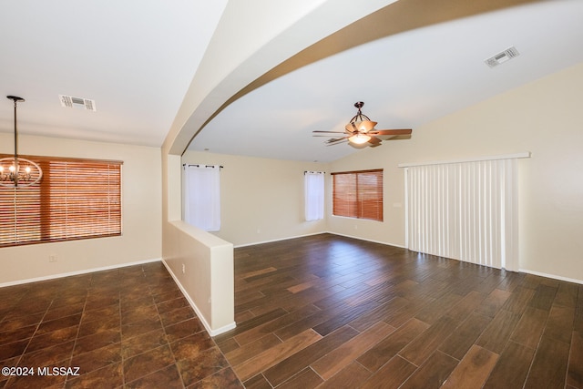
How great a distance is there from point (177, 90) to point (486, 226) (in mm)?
5580

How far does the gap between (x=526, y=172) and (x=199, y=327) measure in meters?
5.58

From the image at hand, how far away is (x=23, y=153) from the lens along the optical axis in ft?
11.9

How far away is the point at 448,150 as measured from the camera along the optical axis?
15.7ft

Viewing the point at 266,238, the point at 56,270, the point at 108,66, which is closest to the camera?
the point at 108,66

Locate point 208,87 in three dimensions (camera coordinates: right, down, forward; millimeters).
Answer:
(-657, -840, 1774)

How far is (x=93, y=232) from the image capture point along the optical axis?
419 cm

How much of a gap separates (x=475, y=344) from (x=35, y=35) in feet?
14.7

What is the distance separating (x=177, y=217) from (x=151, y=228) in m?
0.83

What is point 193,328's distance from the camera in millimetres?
2457

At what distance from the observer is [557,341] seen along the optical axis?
2174 millimetres

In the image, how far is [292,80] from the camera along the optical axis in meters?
2.90

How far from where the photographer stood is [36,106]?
8.70 ft

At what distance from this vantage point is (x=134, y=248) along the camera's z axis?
4508 millimetres

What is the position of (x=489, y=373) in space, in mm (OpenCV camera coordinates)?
(1593, 1443, 1810)

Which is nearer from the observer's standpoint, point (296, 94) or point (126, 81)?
point (126, 81)

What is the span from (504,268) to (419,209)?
1758 millimetres

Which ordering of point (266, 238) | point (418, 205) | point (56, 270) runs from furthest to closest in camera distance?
point (266, 238), point (418, 205), point (56, 270)

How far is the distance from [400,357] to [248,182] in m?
4.95

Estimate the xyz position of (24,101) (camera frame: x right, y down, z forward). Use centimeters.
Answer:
(-301, -104, 253)

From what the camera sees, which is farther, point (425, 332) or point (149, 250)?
point (149, 250)

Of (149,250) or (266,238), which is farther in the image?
(266,238)

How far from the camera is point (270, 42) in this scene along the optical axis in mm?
1096
